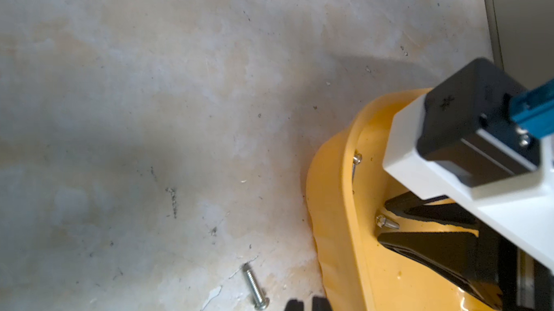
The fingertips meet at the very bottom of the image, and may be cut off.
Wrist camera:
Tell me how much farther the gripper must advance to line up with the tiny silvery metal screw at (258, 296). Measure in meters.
0.046 meters
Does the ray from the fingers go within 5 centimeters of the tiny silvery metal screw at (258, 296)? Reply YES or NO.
NO
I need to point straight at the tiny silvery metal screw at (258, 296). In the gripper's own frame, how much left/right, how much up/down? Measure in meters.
0.034 meters to the left, then 0.054 meters down
